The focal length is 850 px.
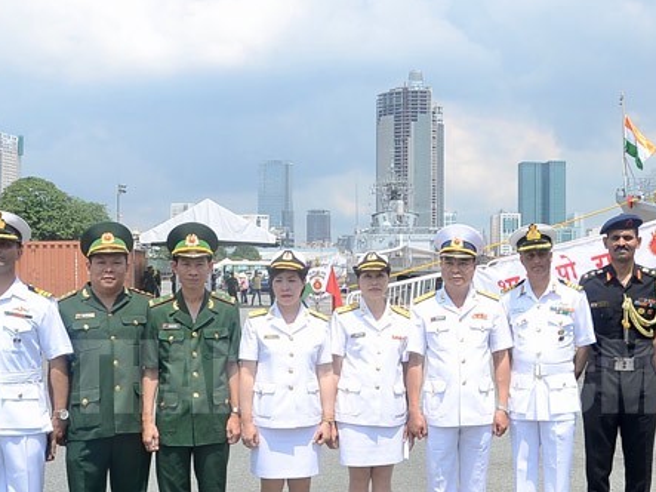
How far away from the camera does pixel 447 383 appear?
4605 millimetres

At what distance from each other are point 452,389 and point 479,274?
31.7 feet

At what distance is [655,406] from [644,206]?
19.0m

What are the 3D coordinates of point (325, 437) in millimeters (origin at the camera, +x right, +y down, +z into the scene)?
(-14, 1027, 4552)

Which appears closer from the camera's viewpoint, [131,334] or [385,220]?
[131,334]

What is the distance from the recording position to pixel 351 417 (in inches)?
180

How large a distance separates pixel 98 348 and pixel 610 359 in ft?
8.99

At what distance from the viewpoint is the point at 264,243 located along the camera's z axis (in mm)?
22936

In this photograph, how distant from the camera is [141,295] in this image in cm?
467

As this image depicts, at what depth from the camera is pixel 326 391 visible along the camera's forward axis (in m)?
4.64

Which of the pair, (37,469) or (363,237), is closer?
(37,469)

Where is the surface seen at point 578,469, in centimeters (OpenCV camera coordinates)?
(206, 184, 681)

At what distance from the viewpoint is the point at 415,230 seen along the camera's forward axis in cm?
3817

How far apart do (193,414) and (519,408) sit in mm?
1752

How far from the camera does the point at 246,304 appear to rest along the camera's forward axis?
32.5m

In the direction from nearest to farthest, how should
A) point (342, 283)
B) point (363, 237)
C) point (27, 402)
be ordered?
point (27, 402), point (342, 283), point (363, 237)

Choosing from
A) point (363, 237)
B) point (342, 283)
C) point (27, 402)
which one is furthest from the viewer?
point (363, 237)

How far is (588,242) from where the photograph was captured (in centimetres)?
1351

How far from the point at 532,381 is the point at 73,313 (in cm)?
245

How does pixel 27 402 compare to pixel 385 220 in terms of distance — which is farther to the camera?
pixel 385 220

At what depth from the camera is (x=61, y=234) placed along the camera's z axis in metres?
65.5

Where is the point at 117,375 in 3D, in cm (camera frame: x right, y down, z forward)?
(-106, 66, 441)

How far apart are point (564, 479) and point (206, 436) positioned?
1.96m
